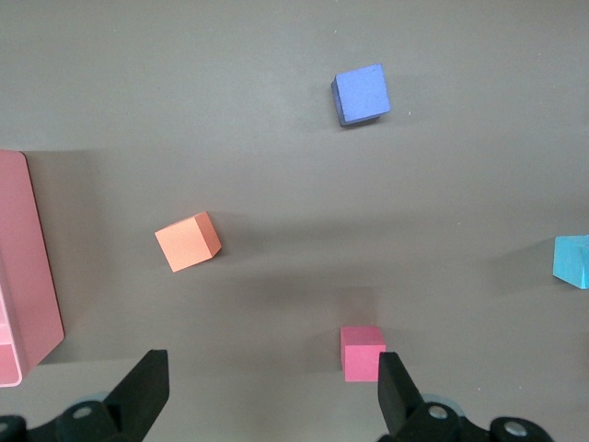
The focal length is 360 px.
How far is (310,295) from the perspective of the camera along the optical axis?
0.558 meters

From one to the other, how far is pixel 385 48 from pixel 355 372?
1.507 ft

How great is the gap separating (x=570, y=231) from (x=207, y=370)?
23.99 inches

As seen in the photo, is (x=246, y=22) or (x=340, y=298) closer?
(x=246, y=22)

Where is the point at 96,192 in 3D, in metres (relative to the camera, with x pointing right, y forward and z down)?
(-0.299, 0.527, -0.048)

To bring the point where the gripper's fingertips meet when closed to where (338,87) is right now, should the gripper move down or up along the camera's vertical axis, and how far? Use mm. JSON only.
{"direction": "up", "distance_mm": 233}

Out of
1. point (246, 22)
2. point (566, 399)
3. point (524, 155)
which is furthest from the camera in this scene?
point (566, 399)

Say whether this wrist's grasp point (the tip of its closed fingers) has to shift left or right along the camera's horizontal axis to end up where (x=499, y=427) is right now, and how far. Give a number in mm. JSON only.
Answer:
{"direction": "right", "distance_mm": 65}

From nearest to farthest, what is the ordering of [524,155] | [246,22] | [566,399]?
[246,22] → [524,155] → [566,399]

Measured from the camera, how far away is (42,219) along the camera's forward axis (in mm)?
535

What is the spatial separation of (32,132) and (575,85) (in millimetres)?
774

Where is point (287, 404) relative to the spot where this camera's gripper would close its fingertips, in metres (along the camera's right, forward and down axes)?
(-0.006, 0.431, 0.239)

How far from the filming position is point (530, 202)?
528 millimetres

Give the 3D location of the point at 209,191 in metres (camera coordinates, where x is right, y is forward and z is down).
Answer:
(-0.130, 0.526, -0.049)

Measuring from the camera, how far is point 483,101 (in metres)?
0.500

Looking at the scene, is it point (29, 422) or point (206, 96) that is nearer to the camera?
point (206, 96)

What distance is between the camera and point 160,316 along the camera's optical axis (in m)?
0.565

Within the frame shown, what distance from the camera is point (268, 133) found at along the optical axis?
1.671 feet

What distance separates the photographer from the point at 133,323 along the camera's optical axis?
0.568m

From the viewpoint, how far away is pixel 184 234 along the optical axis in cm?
47.5

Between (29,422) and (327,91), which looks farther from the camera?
(29,422)

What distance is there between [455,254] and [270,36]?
0.416m

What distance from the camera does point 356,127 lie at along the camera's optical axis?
0.508m

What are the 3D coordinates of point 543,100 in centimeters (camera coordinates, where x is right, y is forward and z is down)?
(34.8, 50.0, -17.6)

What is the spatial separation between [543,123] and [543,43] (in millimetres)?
107

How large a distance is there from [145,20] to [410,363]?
64.6 centimetres

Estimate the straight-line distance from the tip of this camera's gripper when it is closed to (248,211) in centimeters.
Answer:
38.2
